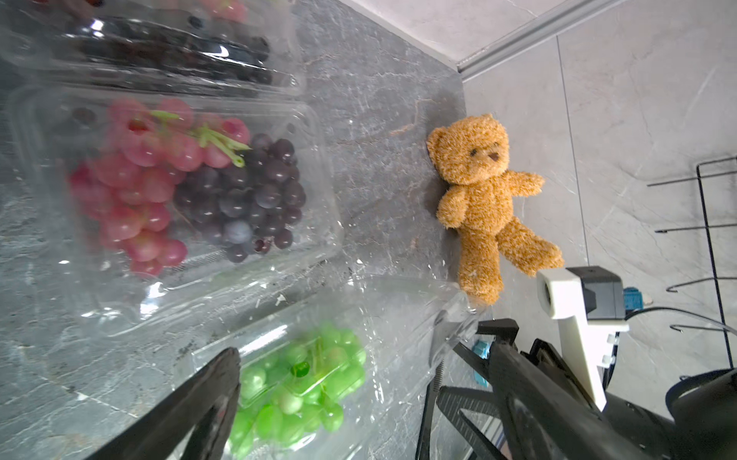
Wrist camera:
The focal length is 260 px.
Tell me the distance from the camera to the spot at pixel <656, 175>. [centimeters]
44.3 cm from the camera.
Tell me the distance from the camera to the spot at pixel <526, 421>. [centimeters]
8.2 cm from the camera.
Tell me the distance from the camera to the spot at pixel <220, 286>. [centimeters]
22.4 cm from the camera.
